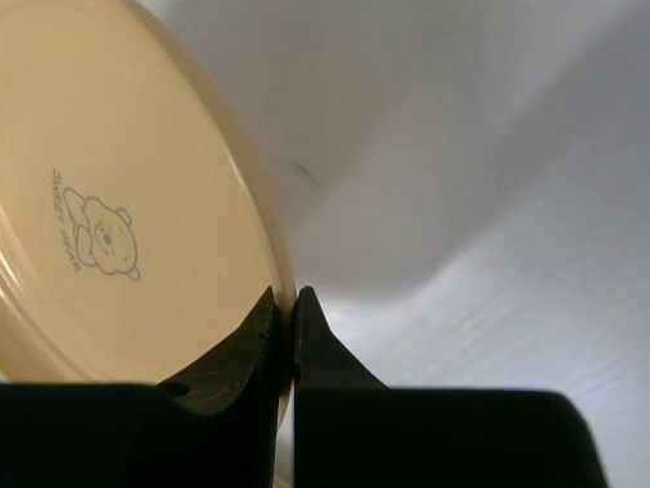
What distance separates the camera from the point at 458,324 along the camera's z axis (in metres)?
0.245

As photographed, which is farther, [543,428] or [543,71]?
[543,71]

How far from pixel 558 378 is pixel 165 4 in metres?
0.275

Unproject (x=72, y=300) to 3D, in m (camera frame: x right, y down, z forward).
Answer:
(-0.106, 0.024, 0.207)

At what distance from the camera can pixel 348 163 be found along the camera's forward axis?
0.248m

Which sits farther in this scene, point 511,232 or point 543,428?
point 511,232

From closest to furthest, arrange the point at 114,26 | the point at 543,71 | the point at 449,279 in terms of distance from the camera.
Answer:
the point at 114,26 → the point at 543,71 → the point at 449,279

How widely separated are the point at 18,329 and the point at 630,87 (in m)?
0.274

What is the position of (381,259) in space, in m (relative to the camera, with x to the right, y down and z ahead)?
(0.028, 0.008, 0.253)

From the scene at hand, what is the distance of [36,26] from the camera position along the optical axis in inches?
6.08

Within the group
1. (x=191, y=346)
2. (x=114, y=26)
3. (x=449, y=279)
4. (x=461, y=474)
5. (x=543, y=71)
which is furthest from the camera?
(x=449, y=279)

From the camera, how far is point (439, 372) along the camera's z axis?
0.255 m

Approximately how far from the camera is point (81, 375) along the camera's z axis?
0.213 m

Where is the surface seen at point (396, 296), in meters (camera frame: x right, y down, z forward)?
(0.036, 0.026, 0.255)

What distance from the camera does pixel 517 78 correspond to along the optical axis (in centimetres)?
21.1

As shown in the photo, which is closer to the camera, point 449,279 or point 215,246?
point 215,246

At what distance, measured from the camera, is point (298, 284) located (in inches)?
10.81

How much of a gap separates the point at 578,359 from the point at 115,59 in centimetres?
22.2

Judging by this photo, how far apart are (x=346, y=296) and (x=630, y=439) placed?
0.472 feet

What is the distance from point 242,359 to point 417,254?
0.166 m

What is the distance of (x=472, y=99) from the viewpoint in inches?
8.63

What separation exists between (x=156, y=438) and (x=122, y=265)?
16.2 cm

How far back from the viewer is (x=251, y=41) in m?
0.252
